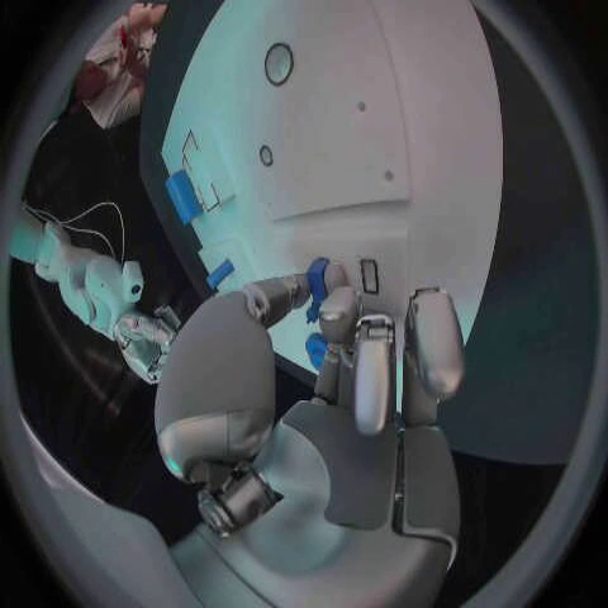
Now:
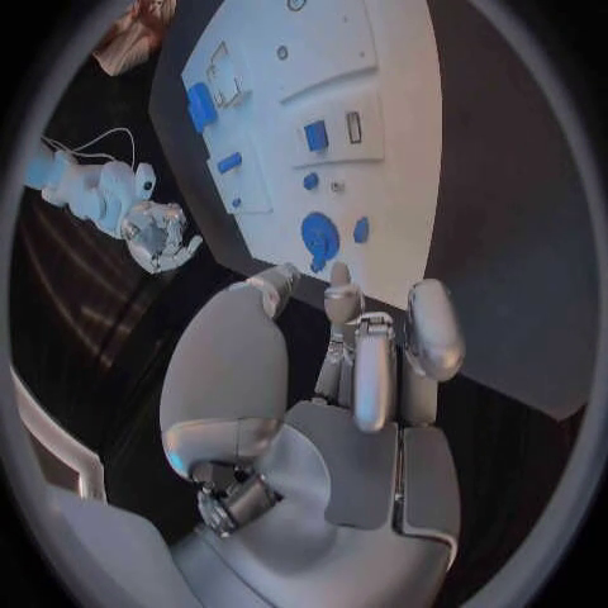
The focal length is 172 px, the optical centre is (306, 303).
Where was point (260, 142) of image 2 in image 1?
[253, 256]
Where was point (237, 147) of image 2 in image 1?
[229, 253]
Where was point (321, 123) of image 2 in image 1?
[326, 264]
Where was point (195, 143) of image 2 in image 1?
[187, 229]
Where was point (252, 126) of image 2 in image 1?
[242, 236]
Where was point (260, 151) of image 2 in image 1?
[254, 264]
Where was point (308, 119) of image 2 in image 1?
[309, 252]
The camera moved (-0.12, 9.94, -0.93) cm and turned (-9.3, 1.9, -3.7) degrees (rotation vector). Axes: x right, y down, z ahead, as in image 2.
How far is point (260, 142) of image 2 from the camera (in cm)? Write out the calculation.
In image 1: (253, 256)
Lens distortion: too large to triangulate
Depth ≈ 19.5 cm
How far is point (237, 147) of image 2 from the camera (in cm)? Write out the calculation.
In image 1: (229, 253)
Lens distortion: too large to triangulate
Depth ≈ 21.8 cm
